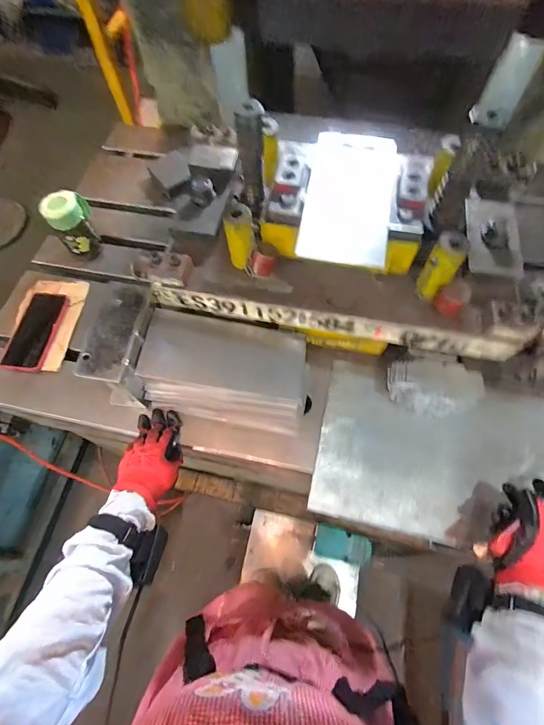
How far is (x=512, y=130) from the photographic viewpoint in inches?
31.77

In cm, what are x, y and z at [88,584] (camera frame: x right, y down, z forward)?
(-20.0, 24.1, 38.8)

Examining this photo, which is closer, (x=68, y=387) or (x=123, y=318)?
(x=123, y=318)

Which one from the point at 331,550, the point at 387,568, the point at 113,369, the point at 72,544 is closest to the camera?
the point at 72,544

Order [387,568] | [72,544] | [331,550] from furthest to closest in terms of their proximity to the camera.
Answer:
[387,568], [331,550], [72,544]

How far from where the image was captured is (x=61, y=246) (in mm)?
745

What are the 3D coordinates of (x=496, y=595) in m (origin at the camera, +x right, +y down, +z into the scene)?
(0.266, 0.276, 0.422)

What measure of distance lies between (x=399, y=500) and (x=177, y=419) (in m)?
0.384

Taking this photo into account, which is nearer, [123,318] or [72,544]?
[72,544]

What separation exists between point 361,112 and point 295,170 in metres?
1.536

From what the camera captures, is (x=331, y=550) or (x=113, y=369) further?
(x=331, y=550)

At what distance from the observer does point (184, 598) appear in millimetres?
1263

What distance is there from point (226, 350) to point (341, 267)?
9.41 inches

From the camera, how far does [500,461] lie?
56.6 cm

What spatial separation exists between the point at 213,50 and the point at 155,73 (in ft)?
0.576

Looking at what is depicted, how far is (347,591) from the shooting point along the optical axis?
1172 mm

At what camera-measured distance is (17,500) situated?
1.233 m

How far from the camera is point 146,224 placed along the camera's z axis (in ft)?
2.985

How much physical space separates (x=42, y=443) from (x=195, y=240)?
3.731ft

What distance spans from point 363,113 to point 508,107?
1118 mm

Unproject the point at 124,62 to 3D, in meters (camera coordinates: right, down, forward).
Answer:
(-0.422, -0.859, 1.020)

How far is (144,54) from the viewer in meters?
0.831

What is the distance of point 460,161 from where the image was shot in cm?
46.7
